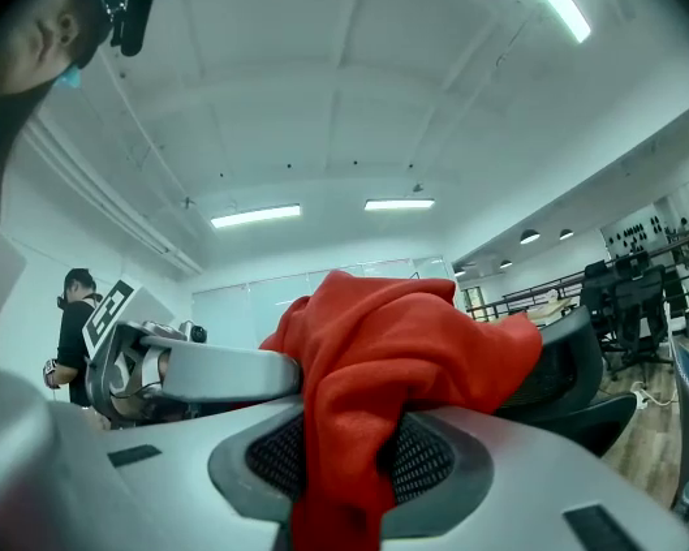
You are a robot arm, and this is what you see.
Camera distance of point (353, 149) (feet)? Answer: 9.6 ft
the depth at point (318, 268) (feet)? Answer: 12.9 ft
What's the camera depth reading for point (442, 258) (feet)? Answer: 14.8 ft
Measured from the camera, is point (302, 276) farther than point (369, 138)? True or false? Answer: True
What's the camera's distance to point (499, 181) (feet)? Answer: 9.6 ft
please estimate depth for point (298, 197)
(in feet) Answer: 11.7 ft
